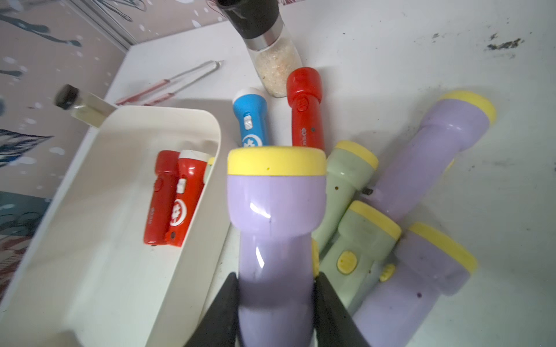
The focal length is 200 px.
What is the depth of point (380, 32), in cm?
26.6
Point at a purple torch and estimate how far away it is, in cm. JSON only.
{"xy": [276, 177], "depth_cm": 7.2}
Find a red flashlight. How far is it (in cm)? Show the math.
Position in the image: (166, 158)
Endpoints: (152, 196), (174, 199)
Size in pixels = sqrt((174 - 152)^2 + (199 - 196)^2) = 22 px
Physical size ≈ 2.9 cm
Distance from the camera = focal length * physical size / size in pixels = 200 * 2.9 / 22 = 26.4 cm
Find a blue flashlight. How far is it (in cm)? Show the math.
Position in the image: (250, 103)
Endpoints: (237, 118), (266, 115)
Size in pixels = sqrt((266 - 237)^2 + (118 - 115)^2) = 29 px
Physical size ≈ 3.9 cm
Distance from the camera = focal length * physical size / size in pixels = 200 * 3.9 / 29 = 26.9 cm
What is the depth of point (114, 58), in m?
0.58
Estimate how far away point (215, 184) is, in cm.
20.3
